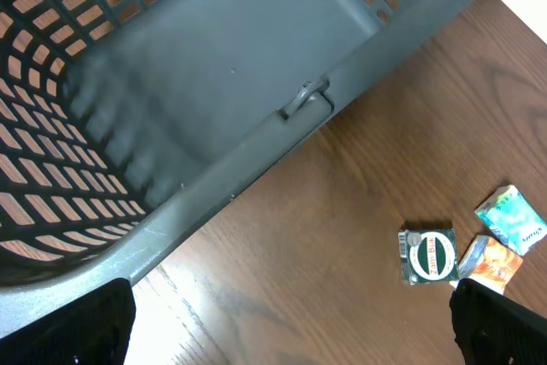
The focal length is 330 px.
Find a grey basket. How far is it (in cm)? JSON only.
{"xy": [133, 118], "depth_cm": 39.1}
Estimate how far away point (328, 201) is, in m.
0.407
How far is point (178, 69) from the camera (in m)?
0.405
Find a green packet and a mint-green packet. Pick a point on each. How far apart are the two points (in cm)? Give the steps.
Green packet: pixel (427, 246), depth ≈ 38.5 cm
Mint-green packet: pixel (504, 212), depth ≈ 39.2 cm
Offset across the image ≈ 10.4 cm
Depth offset = 39.2 − 38.5 = 0.7 cm
Straight-line distance = √(offset across the image² + depth offset²) = √(10.4² + 0.7²) = 10.4 cm
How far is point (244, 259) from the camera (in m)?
0.387
